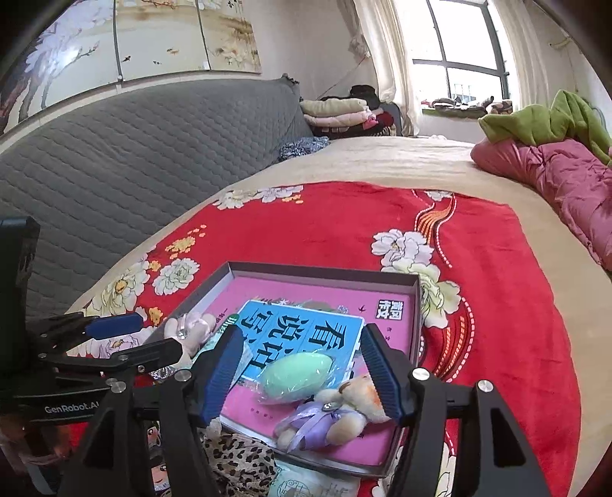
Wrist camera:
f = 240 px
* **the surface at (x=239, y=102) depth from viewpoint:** 98.2 cm
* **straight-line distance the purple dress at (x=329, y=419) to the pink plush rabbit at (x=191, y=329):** 19.7 cm
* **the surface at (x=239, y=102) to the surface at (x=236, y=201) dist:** 75.7 cm
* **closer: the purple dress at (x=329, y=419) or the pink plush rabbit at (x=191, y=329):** The purple dress
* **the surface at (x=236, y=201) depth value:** 66.3 cm
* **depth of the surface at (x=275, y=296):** 33.1 cm
